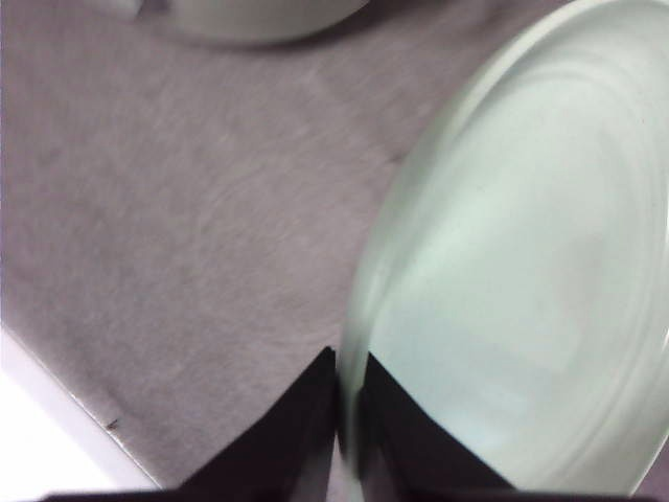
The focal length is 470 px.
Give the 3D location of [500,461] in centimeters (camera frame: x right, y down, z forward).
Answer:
(5.7, 7.8, 17.3)

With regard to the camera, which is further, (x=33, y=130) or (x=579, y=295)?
(x=33, y=130)

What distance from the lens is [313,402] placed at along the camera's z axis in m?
0.092

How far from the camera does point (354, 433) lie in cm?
10.9

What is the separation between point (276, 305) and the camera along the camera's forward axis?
312 millimetres

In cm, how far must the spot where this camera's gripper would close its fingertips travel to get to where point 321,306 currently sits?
19.7

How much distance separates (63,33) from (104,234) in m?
0.121

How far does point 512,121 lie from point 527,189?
2.5 cm

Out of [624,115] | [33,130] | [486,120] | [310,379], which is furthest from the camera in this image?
[33,130]

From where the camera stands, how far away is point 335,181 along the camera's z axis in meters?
0.315

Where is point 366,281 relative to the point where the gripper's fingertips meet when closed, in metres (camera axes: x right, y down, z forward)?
(0.005, -0.021, 0.006)

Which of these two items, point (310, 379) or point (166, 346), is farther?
point (166, 346)

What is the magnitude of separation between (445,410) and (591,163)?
0.313 ft

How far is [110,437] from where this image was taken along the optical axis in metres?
0.295

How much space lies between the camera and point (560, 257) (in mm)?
168

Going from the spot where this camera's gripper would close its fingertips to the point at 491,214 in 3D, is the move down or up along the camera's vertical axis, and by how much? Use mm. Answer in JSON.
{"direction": "up", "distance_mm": 40}

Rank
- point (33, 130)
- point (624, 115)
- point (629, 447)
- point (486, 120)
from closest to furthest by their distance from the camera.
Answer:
point (486, 120)
point (624, 115)
point (629, 447)
point (33, 130)

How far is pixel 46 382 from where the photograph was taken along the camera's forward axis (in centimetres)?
28.5

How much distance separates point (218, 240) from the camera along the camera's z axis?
301 mm

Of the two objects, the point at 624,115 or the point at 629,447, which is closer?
the point at 624,115

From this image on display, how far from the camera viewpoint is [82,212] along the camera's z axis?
284 millimetres

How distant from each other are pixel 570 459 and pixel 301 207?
20.3 centimetres

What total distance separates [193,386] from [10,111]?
0.197 m

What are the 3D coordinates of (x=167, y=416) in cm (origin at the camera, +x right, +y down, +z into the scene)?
(-11.1, 10.6, 30.2)

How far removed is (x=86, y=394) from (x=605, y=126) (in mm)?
306

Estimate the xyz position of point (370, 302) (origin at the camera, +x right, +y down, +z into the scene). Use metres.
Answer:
(0.008, 0.015, 0.129)

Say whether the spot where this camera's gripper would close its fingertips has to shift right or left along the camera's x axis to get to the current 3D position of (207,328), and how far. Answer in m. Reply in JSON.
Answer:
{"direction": "left", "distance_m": 0.088}
